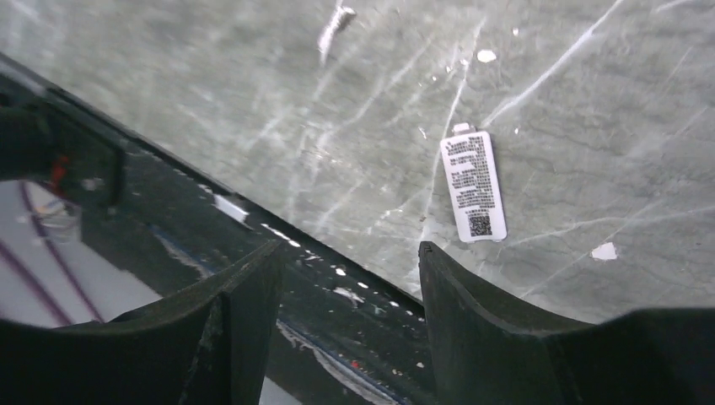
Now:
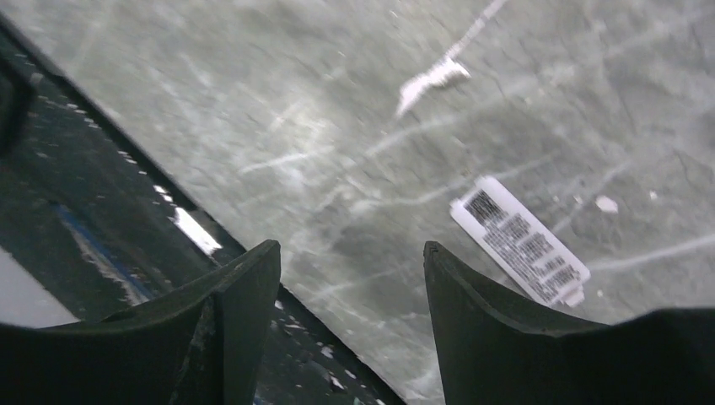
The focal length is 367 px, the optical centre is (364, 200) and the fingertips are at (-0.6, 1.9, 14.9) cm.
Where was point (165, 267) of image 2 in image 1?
[220, 246]
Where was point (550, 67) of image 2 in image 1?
out of view
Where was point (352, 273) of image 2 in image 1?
[336, 195]
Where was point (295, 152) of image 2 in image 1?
[271, 120]
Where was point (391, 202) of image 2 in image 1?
[340, 126]
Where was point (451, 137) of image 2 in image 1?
[360, 59]
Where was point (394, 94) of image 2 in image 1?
[314, 48]
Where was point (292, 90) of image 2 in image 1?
[257, 78]
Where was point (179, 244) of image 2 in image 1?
[224, 223]
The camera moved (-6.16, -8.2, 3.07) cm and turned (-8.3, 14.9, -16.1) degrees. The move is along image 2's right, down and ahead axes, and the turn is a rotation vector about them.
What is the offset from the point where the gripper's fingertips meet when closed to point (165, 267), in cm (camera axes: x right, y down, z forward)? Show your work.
Same point in image 1: (220, 246)
Lens distortion: small
Corrected for the turn = (220, 246) rotated by (8.3, -14.9, 16.1) degrees = (94, 133)
Shift in y = 133 - 267 = -134 px
Pixels from centre = 133 - 200 = -67 px
Depth = (focal length * move down - pixels from centre * move ahead) / shift = (367 * (-8.2) - (-67) * 3.07) / (-134) = (-3009.4 - (-205.69)) / (-134) = -2803.71 / (-134) = 20.9 cm
Right of the camera = (x - centre x) * depth / focal length = (165 - 364) * 20.9 / 367 = -11.3 cm
Down from the camera = (y - centre y) * depth / focal length = (267 - 200) * 20.9 / 367 = 3.8 cm
Offset = (right, down, depth) - fingertips = (-11.3, 3.8, 20.9) - (-0.6, 1.9, 14.9) = (-10.7, 1.9, 6.0) cm
Would closing now pinch that exact spot? no
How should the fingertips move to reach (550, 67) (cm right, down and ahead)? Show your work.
Same point in image 1: out of view, so can't triangulate
Estimated depth: about 13.5 cm
Right of the camera = (x - centre x) * depth / focal length = (550 - 364) * 13.5 / 367 = 6.8 cm
Down from the camera = (y - centre y) * depth / focal length = (67 - 200) * 13.5 / 367 = -4.9 cm
Offset = (right, down, depth) - fingertips = (6.8, -4.9, 13.5) - (-0.6, 1.9, 14.9) = (7.4, -6.8, -1.4) cm
Would closing now pinch that exact spot? no
